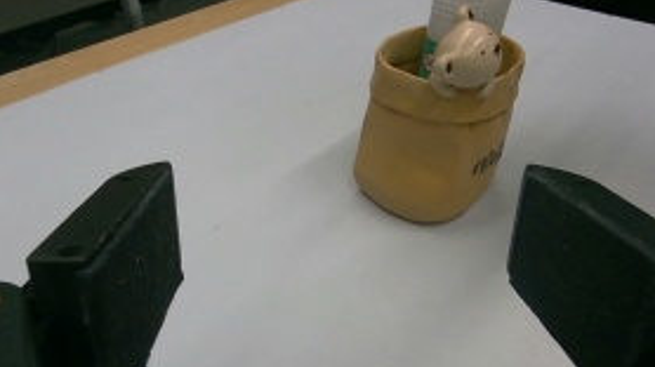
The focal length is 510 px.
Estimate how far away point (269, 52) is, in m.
0.43
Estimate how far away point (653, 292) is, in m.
0.07
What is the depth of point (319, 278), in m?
0.24
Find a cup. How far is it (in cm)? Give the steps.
Position in the image: (432, 142)
Edge pixels: (367, 110), (506, 138)
Apparent span = √((506 − 367)² + (138 − 110)²) = 142 px
Real span ≈ 7.0 cm
Depth = focal length × real span ÷ apparent span = 510 × 7.0 ÷ 142 = 25.1 cm
